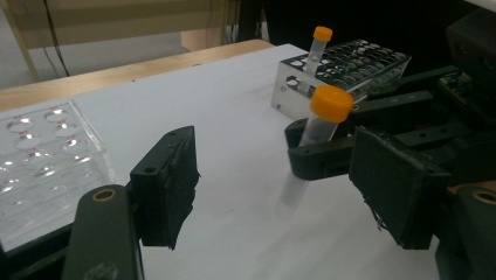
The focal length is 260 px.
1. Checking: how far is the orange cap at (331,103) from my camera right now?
Approx. 130 millimeters
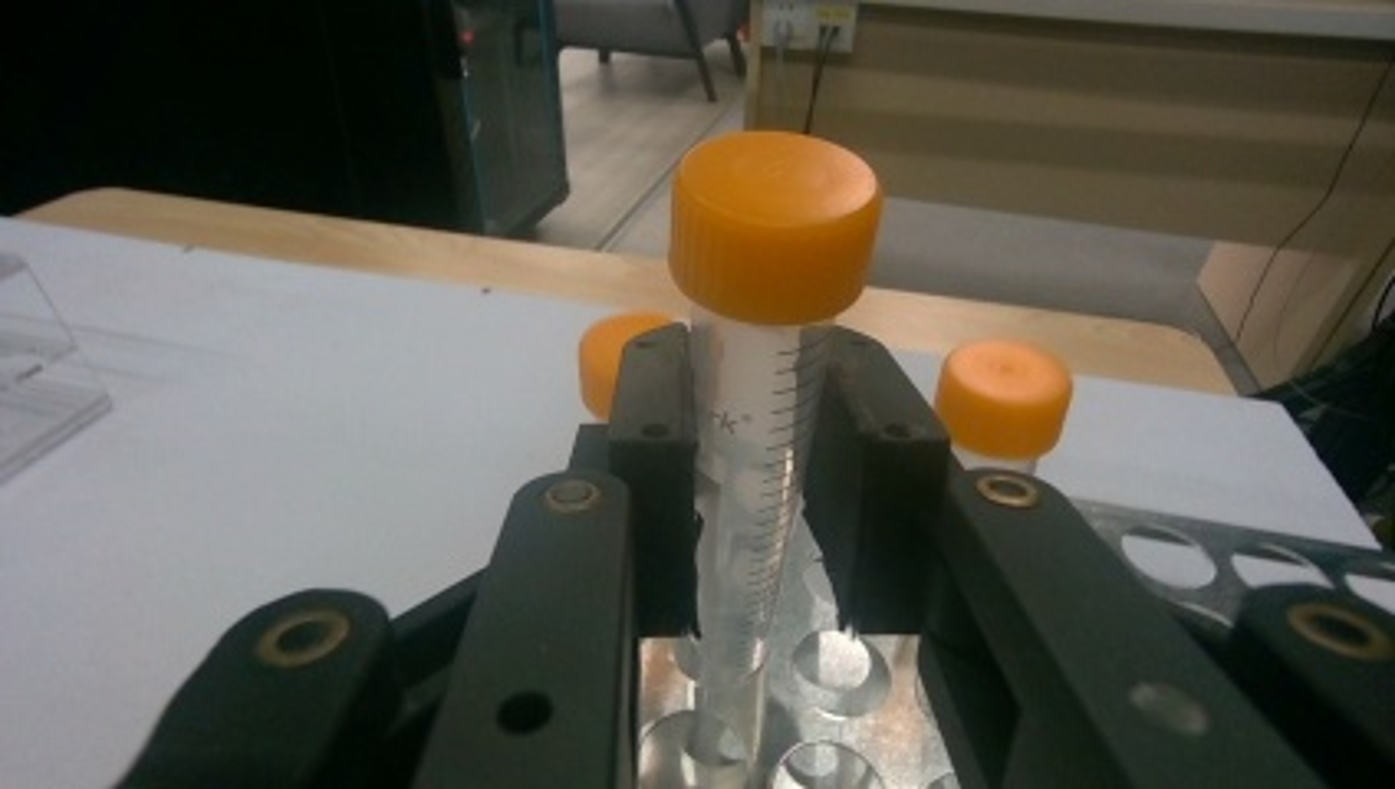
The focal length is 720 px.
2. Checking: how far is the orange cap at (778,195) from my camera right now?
Approx. 66 millimeters
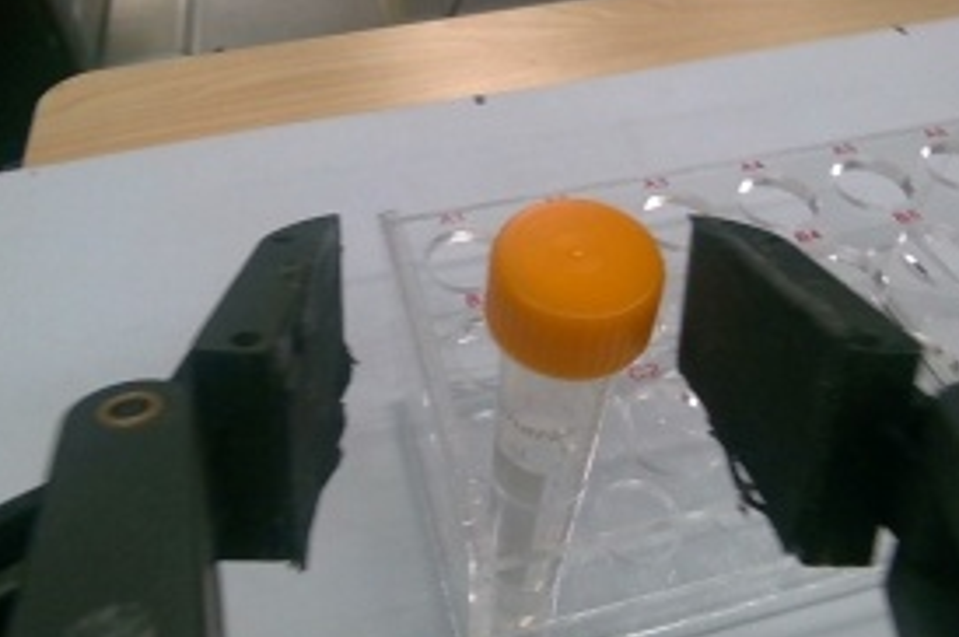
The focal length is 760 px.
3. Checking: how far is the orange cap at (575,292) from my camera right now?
Approx. 86 millimeters
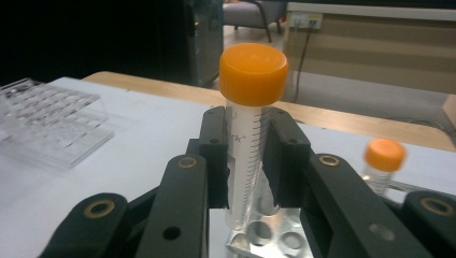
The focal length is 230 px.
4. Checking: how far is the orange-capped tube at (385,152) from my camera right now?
Approx. 139 millimeters
